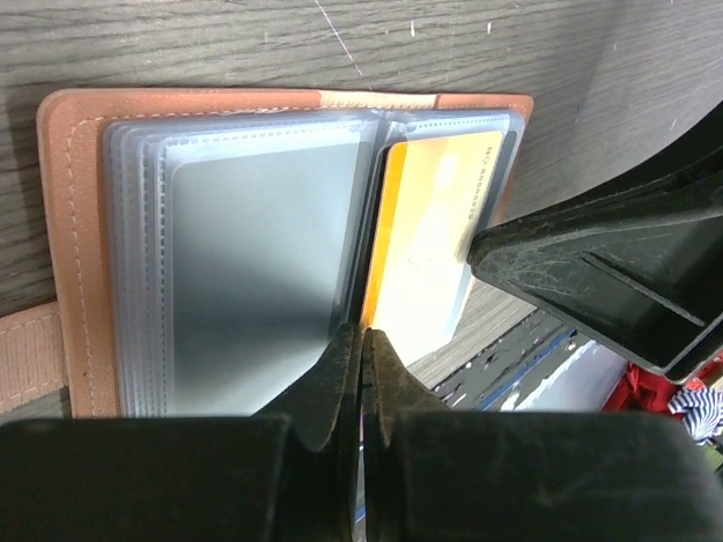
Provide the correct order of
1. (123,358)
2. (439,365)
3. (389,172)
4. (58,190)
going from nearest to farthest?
(58,190) → (123,358) → (389,172) → (439,365)

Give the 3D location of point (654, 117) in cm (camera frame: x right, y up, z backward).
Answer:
(17.6, 9.3, -29.6)

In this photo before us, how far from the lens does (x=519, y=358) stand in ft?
1.128

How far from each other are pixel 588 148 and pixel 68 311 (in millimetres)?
238

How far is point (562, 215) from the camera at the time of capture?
0.555ft

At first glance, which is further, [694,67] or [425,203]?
[694,67]

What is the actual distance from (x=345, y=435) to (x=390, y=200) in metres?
0.083

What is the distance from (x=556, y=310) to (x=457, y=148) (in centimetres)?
7.0

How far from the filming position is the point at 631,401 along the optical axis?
2.602 ft

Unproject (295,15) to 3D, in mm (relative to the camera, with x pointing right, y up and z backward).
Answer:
(-14, 53, -104)

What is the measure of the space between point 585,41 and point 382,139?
0.118 meters

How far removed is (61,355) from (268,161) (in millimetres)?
60

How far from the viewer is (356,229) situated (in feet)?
0.455

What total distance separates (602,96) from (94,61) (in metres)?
0.219

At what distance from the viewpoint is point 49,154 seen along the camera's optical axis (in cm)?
8.2

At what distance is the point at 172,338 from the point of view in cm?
11.6

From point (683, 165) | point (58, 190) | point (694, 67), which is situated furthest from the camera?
point (694, 67)

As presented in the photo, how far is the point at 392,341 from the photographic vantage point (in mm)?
177

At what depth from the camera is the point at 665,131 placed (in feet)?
1.067

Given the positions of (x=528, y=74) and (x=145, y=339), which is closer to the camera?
(x=145, y=339)

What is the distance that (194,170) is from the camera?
0.100 metres

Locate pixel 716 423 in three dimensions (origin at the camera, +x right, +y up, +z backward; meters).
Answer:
(0.576, -0.247, -0.793)

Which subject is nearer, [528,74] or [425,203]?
[425,203]
